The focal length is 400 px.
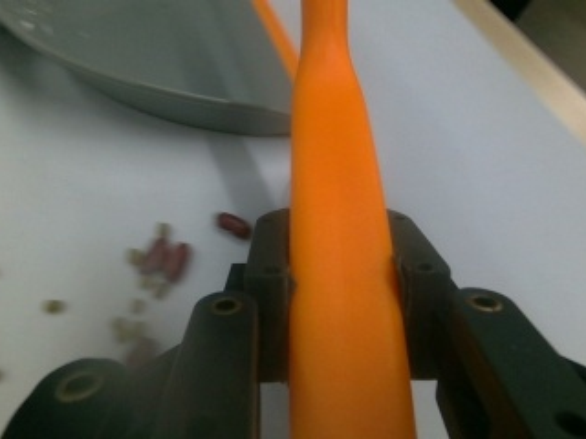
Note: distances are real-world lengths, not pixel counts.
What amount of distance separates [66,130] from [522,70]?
348 mm

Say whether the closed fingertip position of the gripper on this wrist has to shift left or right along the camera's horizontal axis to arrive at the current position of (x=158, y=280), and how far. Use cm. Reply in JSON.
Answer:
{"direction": "left", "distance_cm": 5.7}

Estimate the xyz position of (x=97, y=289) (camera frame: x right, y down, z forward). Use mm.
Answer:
(-67, 24, 136)

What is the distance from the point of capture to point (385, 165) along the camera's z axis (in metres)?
0.206

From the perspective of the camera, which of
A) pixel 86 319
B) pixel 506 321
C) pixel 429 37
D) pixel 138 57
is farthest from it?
pixel 429 37

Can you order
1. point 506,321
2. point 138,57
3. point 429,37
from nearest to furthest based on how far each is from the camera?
1. point 506,321
2. point 138,57
3. point 429,37

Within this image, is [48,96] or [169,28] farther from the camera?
[169,28]

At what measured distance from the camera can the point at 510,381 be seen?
0.167ft

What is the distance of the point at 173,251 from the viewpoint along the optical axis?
15.1 cm

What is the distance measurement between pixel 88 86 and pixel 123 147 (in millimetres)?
43

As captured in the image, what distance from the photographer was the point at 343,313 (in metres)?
0.074

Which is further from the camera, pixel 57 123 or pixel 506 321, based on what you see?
pixel 57 123

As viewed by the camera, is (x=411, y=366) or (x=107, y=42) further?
(x=107, y=42)

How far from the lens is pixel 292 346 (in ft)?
0.247

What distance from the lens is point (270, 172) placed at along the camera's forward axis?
18.4 centimetres

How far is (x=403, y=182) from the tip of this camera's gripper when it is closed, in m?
0.105

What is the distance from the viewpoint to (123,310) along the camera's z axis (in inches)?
5.30

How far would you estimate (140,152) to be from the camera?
175 millimetres

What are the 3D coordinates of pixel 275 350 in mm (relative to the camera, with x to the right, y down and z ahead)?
(-3, 25, 76)

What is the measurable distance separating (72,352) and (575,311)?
0.205 meters

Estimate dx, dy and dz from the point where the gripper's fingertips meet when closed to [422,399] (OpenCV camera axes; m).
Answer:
(0.032, 0.052, 0.015)

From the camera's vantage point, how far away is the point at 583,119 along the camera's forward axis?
314mm

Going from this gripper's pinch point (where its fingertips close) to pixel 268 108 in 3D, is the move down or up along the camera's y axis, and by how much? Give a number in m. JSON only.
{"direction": "up", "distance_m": 0.056}

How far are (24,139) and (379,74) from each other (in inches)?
7.87

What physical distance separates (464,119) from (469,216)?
0.079 meters

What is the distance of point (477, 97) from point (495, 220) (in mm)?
106

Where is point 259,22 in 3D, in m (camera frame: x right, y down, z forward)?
(-0.021, -0.121, 0.244)
